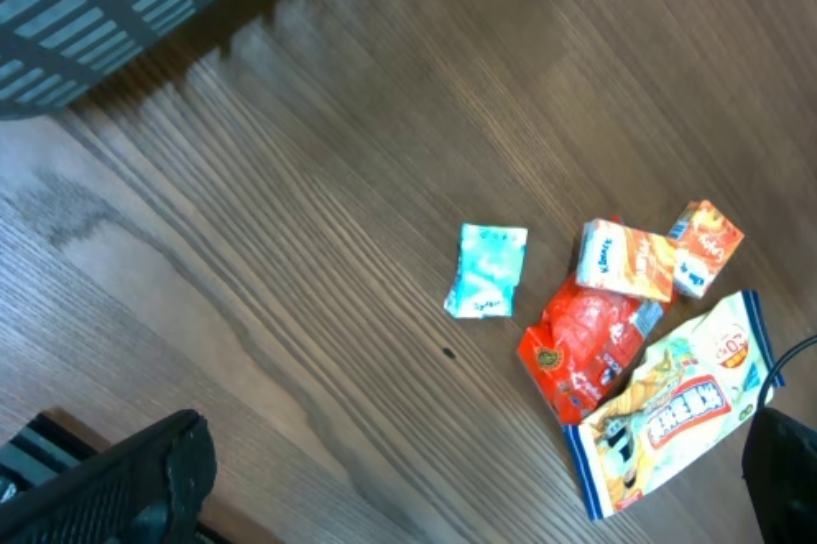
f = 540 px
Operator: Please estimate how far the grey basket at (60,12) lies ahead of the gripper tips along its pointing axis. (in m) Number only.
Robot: 0.153
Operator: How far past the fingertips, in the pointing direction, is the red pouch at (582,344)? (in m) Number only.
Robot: 0.282
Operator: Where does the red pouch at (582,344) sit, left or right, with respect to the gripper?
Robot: right
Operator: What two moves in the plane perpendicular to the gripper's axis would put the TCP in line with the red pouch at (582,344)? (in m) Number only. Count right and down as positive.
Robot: (0.083, 0.185)
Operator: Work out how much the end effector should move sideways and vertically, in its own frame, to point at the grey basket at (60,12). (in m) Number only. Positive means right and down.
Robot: (-0.162, -0.065)
